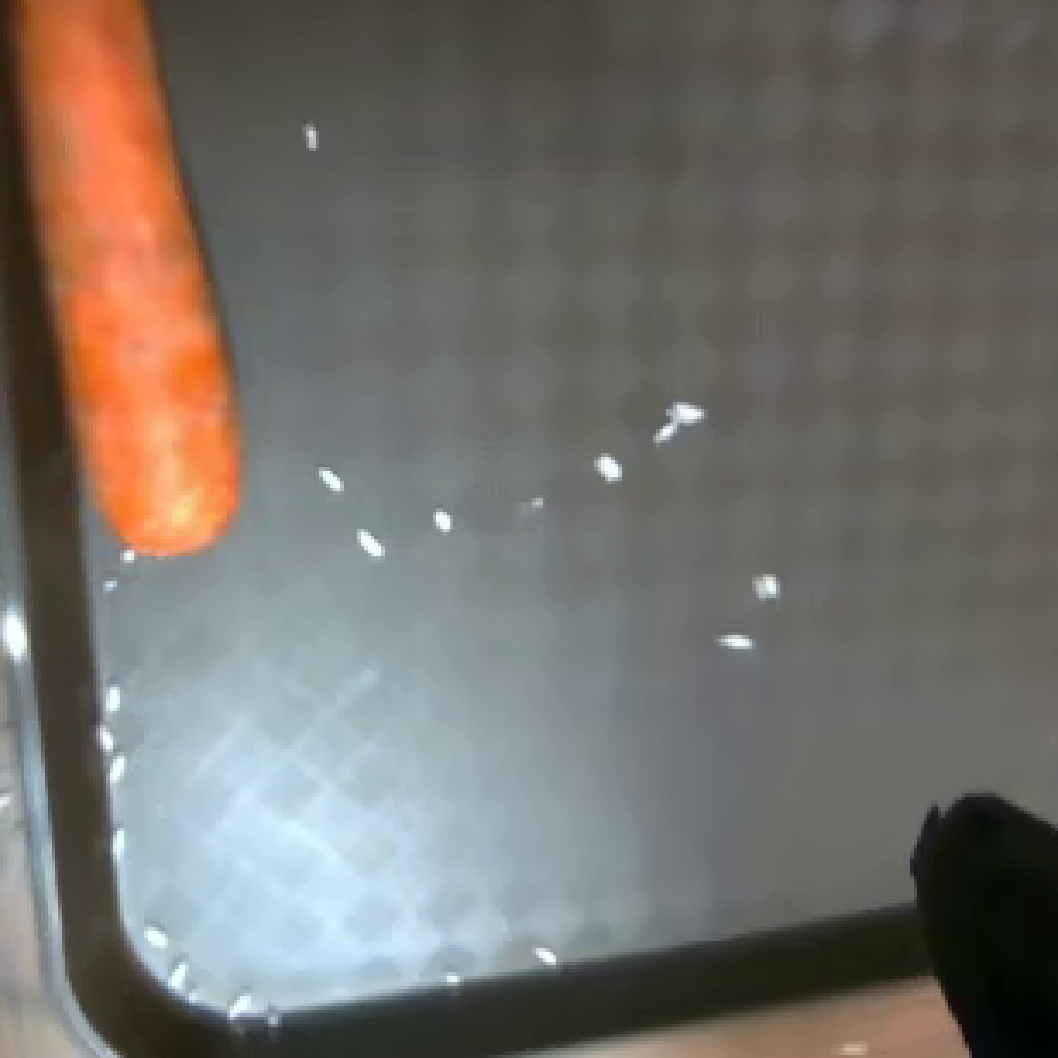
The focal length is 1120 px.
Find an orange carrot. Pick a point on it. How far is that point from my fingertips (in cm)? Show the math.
Where the fingertips would meet: pixel (388, 857), depth ≈ 9.5 cm
Orange carrot: pixel (118, 221), depth ≈ 18.5 cm
Ahead = object depth − fingertip depth = 18.5 − 9.5 = 9.0 cm
Right of the fingertips ≈ -4.6 cm
Down from the fingertips ≈ -7.4 cm
Total distance = √(ahead² + right² + down²) = √(9.0² + (-4.6)² + (-7.4)²) = 12.5 cm
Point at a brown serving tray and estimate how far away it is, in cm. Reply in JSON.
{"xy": [671, 358], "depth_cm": 23.7}
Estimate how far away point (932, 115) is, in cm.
23.7
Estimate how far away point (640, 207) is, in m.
0.228
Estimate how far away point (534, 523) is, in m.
0.239
